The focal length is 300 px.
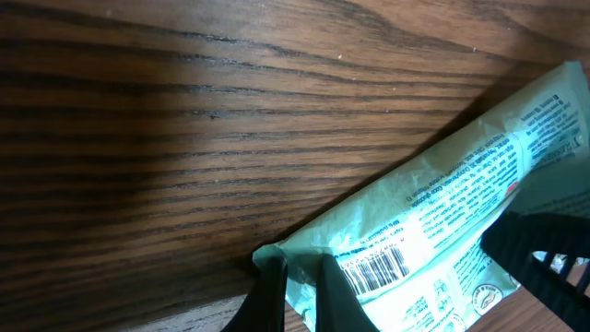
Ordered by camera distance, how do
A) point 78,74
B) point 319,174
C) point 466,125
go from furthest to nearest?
point 466,125 > point 319,174 > point 78,74

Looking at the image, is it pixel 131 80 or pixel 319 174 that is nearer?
pixel 131 80

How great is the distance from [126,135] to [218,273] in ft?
0.151

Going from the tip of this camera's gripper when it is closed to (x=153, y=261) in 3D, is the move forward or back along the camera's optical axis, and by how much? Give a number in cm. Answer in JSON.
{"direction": "back", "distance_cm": 1.7}

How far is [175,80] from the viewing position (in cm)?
6.8

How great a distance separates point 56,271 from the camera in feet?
0.226

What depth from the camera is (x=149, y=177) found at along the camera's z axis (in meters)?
0.072

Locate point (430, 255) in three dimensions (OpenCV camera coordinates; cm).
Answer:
(4.7, 3.1, 10.4)

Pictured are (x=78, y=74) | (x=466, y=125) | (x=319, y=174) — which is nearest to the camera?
(x=78, y=74)

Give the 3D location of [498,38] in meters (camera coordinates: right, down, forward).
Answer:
(0.075, -0.048, 0.109)

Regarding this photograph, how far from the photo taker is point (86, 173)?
0.066 meters

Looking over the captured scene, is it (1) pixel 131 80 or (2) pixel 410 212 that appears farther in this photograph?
(2) pixel 410 212

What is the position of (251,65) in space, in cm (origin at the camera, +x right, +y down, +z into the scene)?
(-1.1, -2.5, 7.4)

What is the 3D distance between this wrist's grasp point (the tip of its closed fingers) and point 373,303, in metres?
0.030

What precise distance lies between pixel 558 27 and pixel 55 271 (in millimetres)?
191

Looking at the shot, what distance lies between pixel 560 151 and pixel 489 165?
0.034m

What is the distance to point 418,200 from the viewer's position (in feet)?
0.329

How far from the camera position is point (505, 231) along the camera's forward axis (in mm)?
110

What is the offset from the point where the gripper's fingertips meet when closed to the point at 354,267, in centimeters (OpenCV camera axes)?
(1.9, -0.1, 0.0)

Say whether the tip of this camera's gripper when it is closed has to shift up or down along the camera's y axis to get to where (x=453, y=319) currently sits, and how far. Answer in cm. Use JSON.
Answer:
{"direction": "down", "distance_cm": 2.6}

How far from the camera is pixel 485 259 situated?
12.1 cm

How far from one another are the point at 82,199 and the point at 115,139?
1.6 centimetres

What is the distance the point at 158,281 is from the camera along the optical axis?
0.263ft

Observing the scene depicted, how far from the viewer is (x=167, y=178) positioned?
7.3 centimetres

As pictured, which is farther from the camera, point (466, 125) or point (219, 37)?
point (466, 125)

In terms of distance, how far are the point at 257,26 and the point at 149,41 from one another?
0.025m
